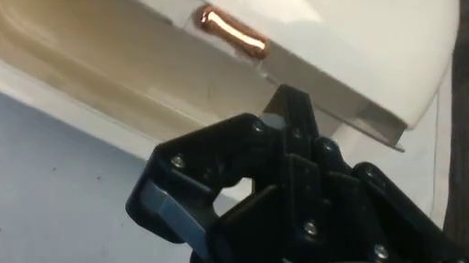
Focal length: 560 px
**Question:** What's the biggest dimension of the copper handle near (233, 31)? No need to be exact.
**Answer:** 4 centimeters

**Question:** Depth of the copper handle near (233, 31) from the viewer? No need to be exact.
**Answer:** 30 centimeters

